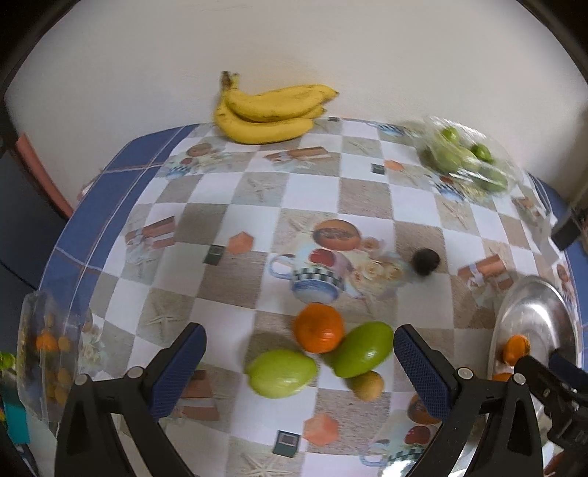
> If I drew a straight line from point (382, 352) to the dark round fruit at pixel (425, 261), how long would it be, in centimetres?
around 10.2 centimetres
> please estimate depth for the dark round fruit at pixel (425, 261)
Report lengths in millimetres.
around 197 millimetres
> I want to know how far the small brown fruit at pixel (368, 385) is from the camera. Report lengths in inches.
around 5.8 inches
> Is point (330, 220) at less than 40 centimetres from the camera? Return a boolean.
true
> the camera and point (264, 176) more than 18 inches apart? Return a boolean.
false
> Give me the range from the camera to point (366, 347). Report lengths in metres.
around 0.153 metres
